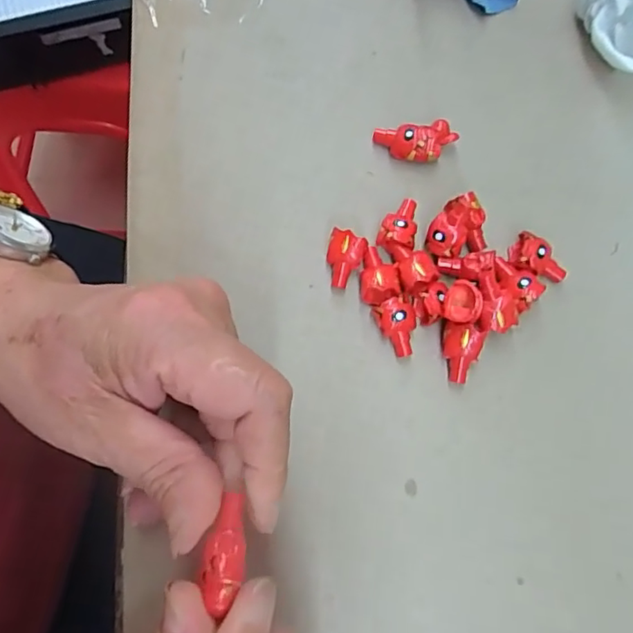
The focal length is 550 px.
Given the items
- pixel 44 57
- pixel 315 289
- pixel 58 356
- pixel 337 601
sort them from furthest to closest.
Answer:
pixel 44 57
pixel 315 289
pixel 337 601
pixel 58 356

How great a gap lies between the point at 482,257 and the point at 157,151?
0.163 metres

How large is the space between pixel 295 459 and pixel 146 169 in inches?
6.08

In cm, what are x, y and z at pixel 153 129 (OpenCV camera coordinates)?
(-8.2, -9.3, 27.0)

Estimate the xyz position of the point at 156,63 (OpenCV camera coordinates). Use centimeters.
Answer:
(-8.2, -13.0, 27.5)

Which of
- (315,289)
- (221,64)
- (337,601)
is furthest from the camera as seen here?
(221,64)

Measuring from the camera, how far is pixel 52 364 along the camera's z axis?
0.173 metres

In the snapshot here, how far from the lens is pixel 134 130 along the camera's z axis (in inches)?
10.61

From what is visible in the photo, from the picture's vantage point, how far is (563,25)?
289 mm

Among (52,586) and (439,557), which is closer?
(439,557)

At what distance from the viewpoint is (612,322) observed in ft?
0.828

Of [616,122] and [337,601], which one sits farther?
[616,122]

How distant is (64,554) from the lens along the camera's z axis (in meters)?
0.266

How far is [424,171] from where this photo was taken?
0.859 feet

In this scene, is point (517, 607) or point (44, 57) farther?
point (44, 57)

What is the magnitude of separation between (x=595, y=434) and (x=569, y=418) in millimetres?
13

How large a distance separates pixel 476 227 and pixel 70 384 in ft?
0.575

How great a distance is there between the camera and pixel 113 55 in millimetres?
540

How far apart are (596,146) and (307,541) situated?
0.229 m

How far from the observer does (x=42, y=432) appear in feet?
0.589

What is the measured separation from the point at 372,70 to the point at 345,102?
2.5cm

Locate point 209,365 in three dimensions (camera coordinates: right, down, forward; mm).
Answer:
(-32, 14, 164)

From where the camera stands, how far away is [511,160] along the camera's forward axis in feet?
0.877
